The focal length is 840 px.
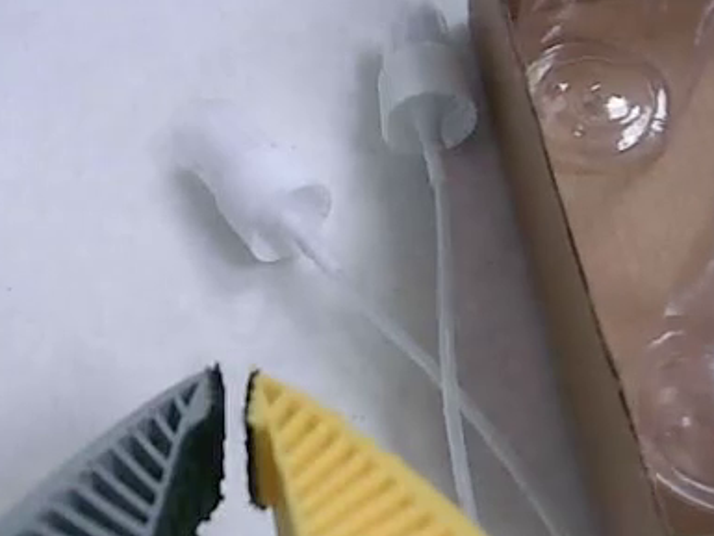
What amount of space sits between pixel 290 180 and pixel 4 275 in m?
0.081

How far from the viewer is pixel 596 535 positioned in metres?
0.170

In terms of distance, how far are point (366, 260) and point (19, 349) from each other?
89 millimetres

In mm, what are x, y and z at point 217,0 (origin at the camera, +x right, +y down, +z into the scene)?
(-42, -80, 248)

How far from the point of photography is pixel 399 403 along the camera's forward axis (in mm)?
186

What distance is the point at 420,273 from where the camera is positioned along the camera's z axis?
7.87 inches

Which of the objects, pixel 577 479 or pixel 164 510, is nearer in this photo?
pixel 164 510

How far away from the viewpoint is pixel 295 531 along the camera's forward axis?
3.97 inches

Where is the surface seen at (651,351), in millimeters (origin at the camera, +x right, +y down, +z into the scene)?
(62, 18, 184)

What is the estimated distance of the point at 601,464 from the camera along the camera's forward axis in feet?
0.513

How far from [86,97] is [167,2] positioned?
4.0 cm

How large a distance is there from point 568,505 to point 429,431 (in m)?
0.031

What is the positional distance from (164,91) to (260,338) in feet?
0.273

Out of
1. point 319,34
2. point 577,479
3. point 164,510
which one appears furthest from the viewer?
point 319,34

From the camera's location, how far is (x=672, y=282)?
0.191 metres

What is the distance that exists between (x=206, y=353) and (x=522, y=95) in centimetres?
9.2

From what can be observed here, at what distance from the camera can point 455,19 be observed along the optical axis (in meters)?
0.234

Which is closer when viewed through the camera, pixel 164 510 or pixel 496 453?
pixel 164 510

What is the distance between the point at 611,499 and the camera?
155 mm

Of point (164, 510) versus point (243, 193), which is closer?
point (164, 510)

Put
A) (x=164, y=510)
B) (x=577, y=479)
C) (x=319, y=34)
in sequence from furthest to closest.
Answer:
(x=319, y=34)
(x=577, y=479)
(x=164, y=510)

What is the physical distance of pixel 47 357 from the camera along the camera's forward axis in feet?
0.657

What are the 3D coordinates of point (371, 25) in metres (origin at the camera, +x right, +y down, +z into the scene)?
(0.004, -0.068, 0.237)
